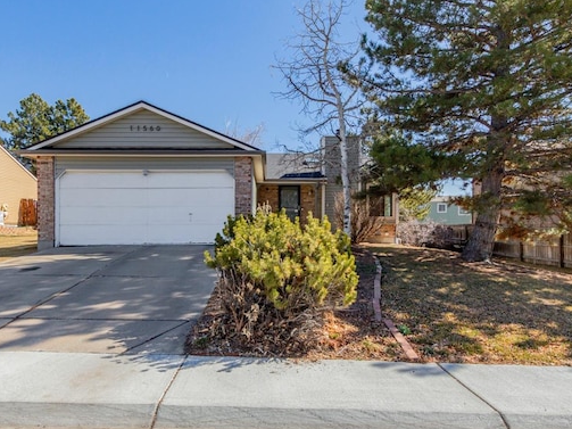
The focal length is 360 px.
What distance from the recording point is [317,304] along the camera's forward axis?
4.07 meters

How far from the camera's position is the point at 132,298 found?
5.67m

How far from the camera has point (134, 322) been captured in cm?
471

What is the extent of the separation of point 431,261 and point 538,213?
2692mm

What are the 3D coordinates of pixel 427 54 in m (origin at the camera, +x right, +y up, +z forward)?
(3.14, 3.58, 8.28)

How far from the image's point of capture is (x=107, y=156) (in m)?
10.5

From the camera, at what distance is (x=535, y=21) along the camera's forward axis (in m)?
6.87

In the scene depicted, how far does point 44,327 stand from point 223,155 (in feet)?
23.6

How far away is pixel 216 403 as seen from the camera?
9.55 feet

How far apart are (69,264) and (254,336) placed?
19.6 ft

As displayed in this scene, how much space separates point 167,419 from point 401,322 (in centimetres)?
332

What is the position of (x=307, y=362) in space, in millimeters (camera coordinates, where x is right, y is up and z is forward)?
(222, -1567, 3779)

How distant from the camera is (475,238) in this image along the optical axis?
30.6ft

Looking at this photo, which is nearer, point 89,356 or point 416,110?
point 89,356

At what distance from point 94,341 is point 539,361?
198 inches

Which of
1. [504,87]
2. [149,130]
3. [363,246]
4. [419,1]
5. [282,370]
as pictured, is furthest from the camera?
[363,246]

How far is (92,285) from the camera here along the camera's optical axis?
631 cm

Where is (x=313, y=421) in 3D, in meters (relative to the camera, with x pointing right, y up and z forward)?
(0.21, -1.65, 2.84)

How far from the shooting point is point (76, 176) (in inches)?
416

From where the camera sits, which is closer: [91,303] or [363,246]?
[91,303]

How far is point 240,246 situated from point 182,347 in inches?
52.6

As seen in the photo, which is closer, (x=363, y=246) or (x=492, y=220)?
(x=492, y=220)

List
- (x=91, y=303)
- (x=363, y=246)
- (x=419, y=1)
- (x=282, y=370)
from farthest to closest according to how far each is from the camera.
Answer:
1. (x=363, y=246)
2. (x=419, y=1)
3. (x=91, y=303)
4. (x=282, y=370)
